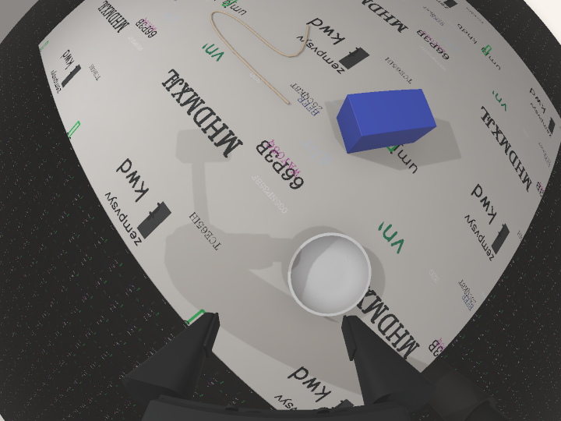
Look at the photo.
Operator: State the up/down offset of the block from the gripper's pointing line in the tool frame.
Robot: 130 millimetres up.
Operator: Tell the distance of the fingers tips to the bowl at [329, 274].
Robot: 144 millimetres.
Operator: How far would my fingertips travel in a straight line to get to the surface at [213, 219]?
Robot: 172 millimetres.
Operator: Could you work out how far sideways the hand needs to shift to line up with the surface at [332, 318]?
Robot: 58 millimetres to the right.
Operator: I need to line up with the block. How far sideways?
Robot: 105 millimetres to the right.
Operator: How far forward must the end effector still travel before its fingertips draw even with the block?
Robot: 135 millimetres.
